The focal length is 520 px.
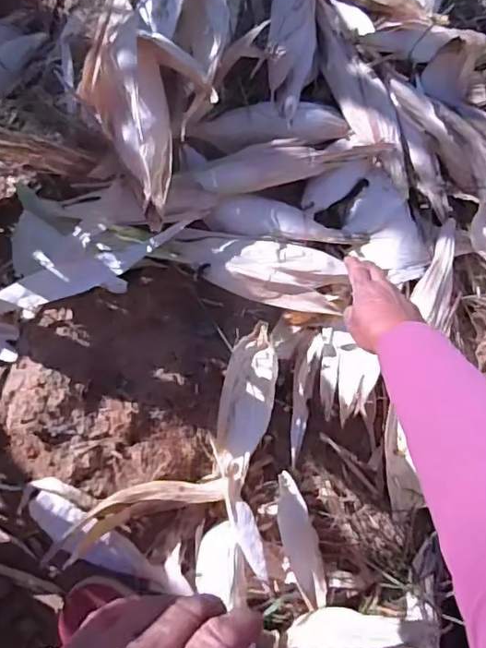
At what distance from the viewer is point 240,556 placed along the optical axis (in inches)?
25.34

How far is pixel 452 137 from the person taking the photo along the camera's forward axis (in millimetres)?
644

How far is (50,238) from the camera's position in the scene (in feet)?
1.996

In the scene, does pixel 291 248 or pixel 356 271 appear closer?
pixel 356 271

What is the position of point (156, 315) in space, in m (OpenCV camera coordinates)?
(-0.108, -0.013, 0.659)

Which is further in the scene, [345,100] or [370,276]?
[345,100]

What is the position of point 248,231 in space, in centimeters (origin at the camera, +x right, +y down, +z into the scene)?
(0.7, -11.8, 65.2)

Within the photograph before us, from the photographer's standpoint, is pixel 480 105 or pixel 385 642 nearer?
pixel 385 642

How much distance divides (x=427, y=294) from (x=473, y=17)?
1.361 ft

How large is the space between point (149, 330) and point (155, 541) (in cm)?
25.0

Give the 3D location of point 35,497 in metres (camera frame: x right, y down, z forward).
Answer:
(-0.236, 0.194, 0.627)

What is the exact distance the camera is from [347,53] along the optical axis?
65.4cm

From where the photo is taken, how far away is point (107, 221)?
59.0 cm

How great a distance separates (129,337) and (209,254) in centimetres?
14.2

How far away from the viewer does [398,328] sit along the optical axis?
0.484 meters

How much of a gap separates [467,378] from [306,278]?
0.266 meters

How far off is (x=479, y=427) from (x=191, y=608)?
0.228 metres

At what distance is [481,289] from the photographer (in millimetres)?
717

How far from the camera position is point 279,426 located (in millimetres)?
696

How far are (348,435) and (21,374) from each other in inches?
16.26

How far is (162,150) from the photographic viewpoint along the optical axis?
554 mm
